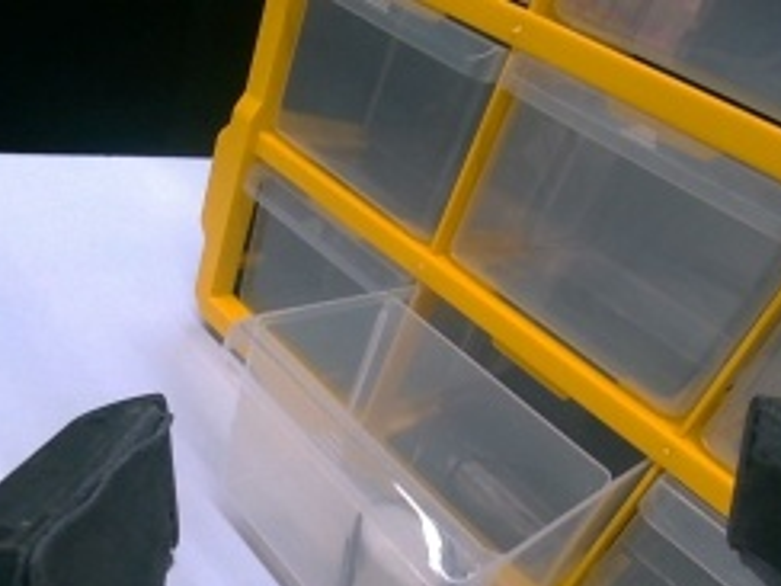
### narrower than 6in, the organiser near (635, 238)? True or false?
True.

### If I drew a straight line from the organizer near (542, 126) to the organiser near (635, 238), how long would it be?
2.1in.

